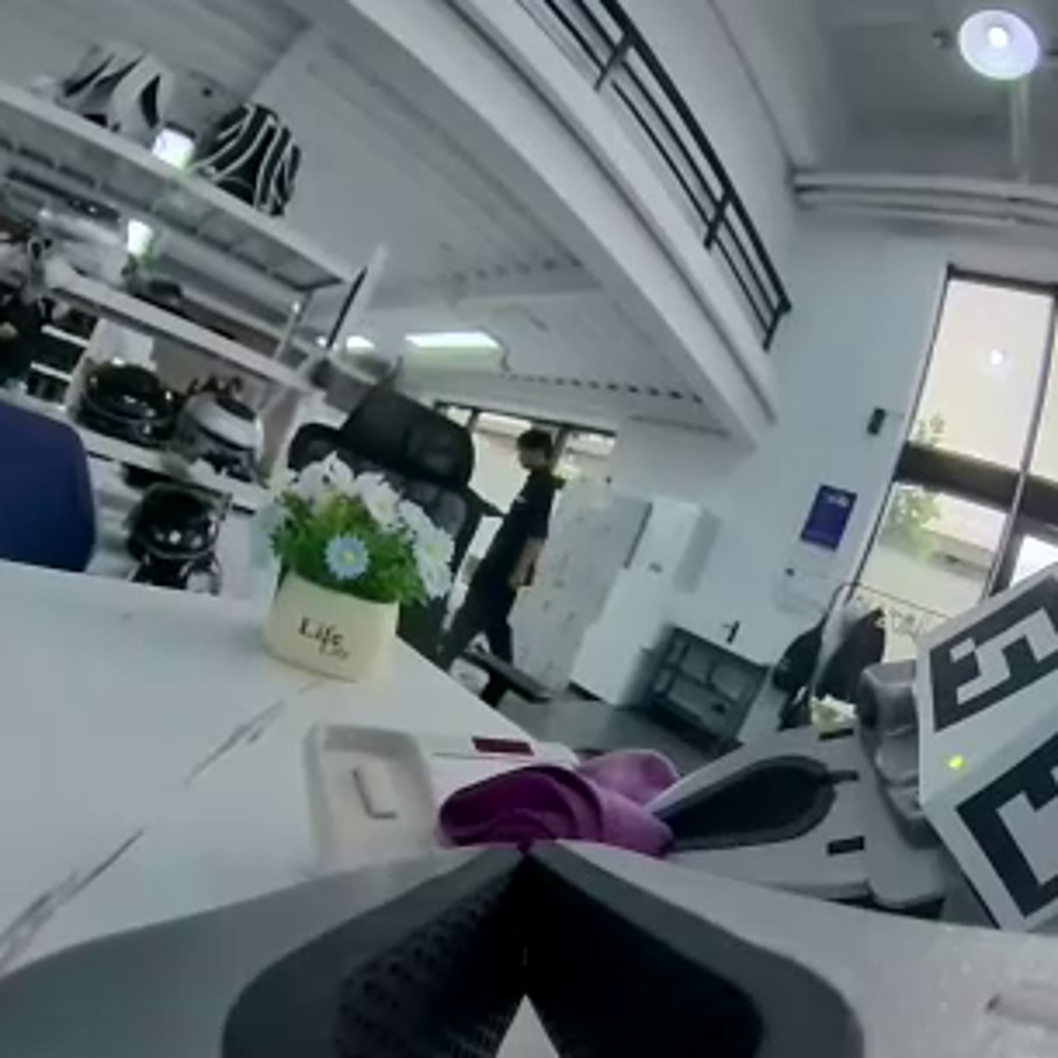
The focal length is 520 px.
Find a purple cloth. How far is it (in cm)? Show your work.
Position in the image: (542, 803)
Opposite edges: (456, 793), (647, 804)
Span in pixels = √((647 − 456)² + (804 − 793)²) = 191 px
Real span ≈ 7.7 cm
Distance = focal length × real span / span in pixels = 520 × 7.7 / 191 = 21.0 cm
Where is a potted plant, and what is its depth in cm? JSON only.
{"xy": [359, 549], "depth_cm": 42.1}
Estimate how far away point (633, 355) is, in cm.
392.8
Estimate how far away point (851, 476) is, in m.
3.403
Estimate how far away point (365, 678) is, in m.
0.478
